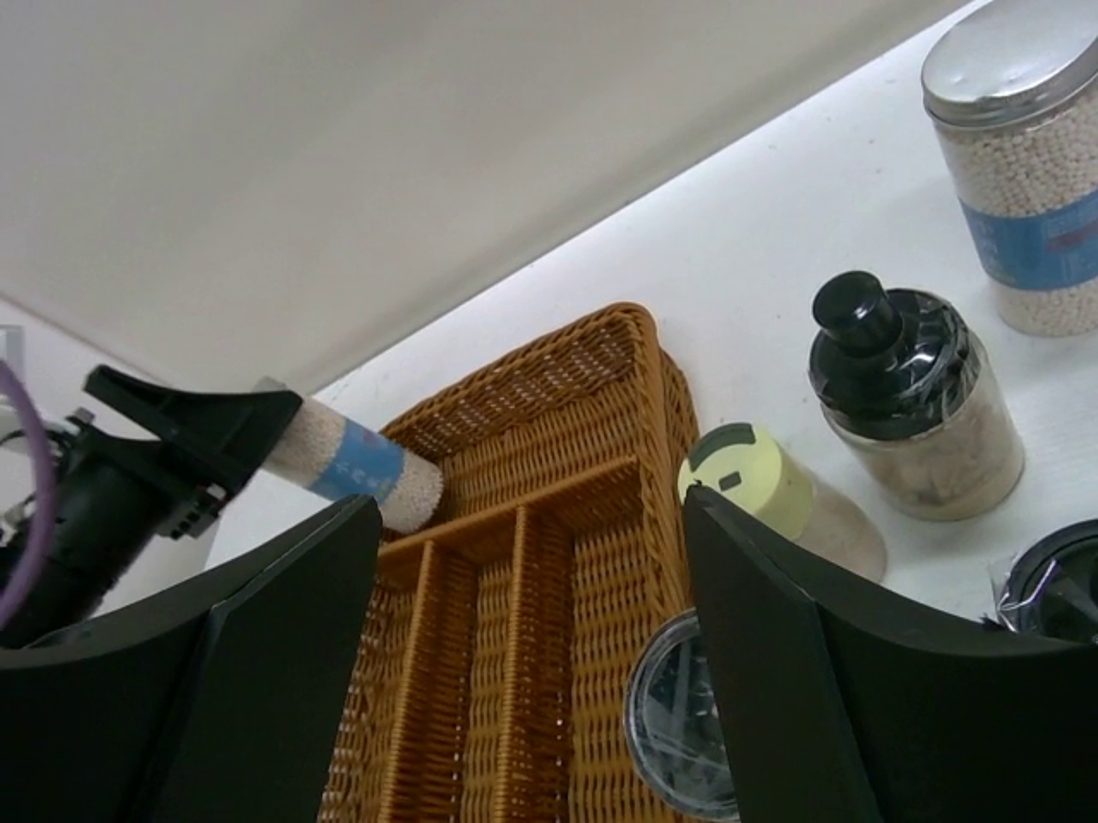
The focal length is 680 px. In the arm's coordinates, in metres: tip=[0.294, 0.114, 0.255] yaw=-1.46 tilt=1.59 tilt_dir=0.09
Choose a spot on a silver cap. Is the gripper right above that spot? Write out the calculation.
Silver cap: at (1016, 59)
Going straight down, the gripper lands at: (886, 738)
Error right in the picture ≈ 0.152 m
Error up in the picture ≈ 0.162 m
Picture right, in the arm's axes = (cos(yaw), sin(yaw)) = (cos(-1.46), sin(-1.46)) = (0.111, -0.994)
Picture up, in the arm's axes = (-sin(yaw), cos(yaw)) = (0.994, 0.111)
Move = error right * picture right + error up * picture up = 0.152 * (0.111, -0.994) + 0.162 * (0.994, 0.111) = (0.178, -0.133) m
Target = tip + move = (0.294, 0.114) + (0.178, -0.133) = (0.472, -0.019) m
Length of the move = sqrt(0.178^2 + (-0.133)^2) = 0.222 m
Lined up (within 0.02 m)? 0.222 >= 0.02, so no
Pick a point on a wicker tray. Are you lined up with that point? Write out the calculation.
Wicker tray: at (512, 618)
Going straight down, the gripper lands at: (886, 738)
Error right in the picture ≈ -0.159 m
Error up in the picture ≈ 0.081 m
Picture right, in the arm's axes = (cos(yaw), sin(yaw)) = (cos(-1.46), sin(-1.46)) = (0.111, -0.994)
Picture up, in the arm's axes = (-sin(yaw), cos(yaw)) = (0.994, 0.111)
Move = error right * picture right + error up * picture up = -0.159 * (0.111, -0.994) + 0.081 * (0.994, 0.111) = (0.063, 0.167) m
Target = tip + move = (0.294, 0.114) + (0.063, 0.167) = (0.357, 0.281) m
Length of the move = sqrt(0.063^2 + 0.167^2) = 0.178 m
Lined up (within 0.02 m)? 0.178 >= 0.02, so no
